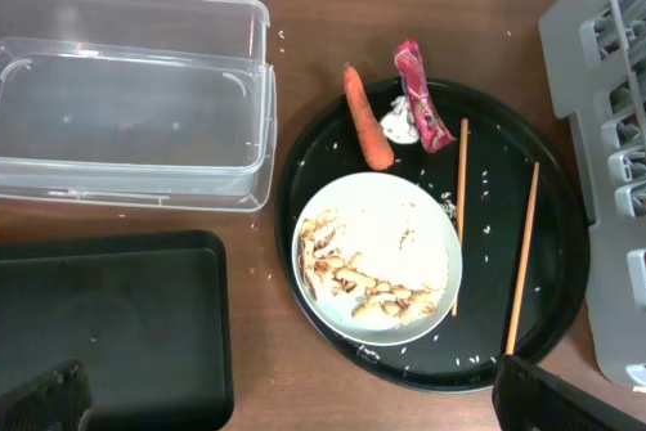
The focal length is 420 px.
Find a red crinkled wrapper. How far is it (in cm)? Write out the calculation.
Pixel: (436, 137)
Opposite edges: (401, 45), (440, 148)
Size in the image = √((440 - 401)² + (148 - 45)²) = 110 px
Real size ≈ 13.1 cm
Distance = focal length × real size / size in the image = 420 × 13.1 / 110 = 50.0 cm
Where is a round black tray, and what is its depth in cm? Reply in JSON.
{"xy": [444, 362], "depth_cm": 44.1}
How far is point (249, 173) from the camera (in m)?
0.367
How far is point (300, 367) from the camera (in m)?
0.425
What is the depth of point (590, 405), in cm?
6.9
